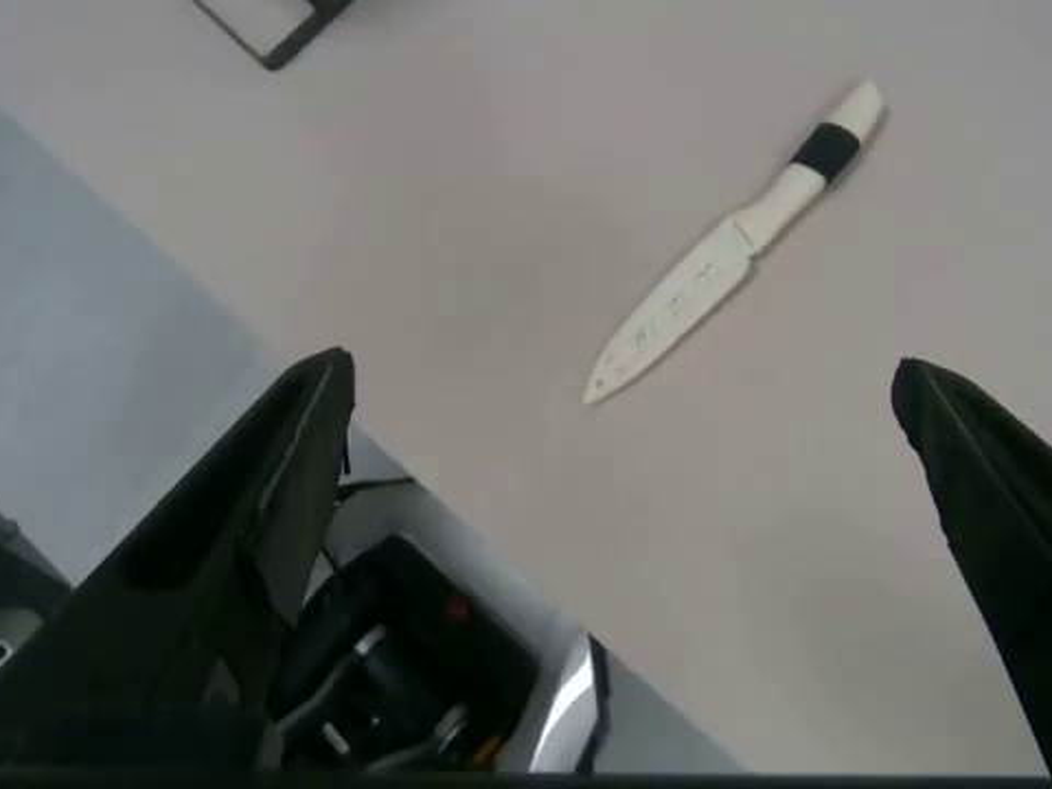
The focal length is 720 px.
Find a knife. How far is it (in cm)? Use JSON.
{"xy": [713, 270], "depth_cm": 34.6}
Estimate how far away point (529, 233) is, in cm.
36.7
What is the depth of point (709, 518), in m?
0.32
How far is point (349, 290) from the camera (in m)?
0.37
